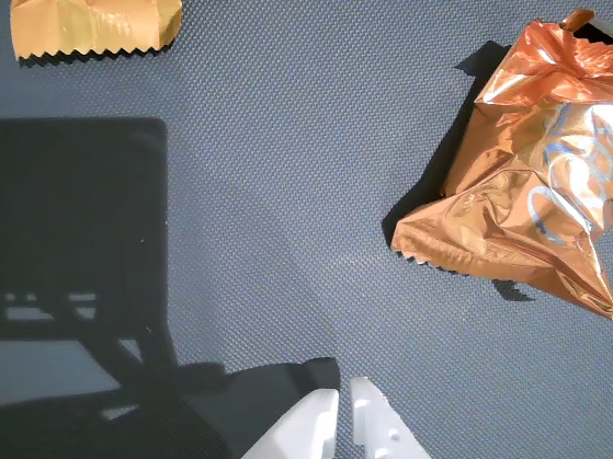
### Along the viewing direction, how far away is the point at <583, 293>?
9.1 centimeters

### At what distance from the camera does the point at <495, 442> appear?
11.5 centimeters

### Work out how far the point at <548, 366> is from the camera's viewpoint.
11.6 centimeters

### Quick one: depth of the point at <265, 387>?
10.6 centimeters

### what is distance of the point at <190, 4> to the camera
10.1 centimeters

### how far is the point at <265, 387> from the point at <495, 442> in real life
7.3 centimeters

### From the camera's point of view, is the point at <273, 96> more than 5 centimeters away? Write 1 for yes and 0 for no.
1

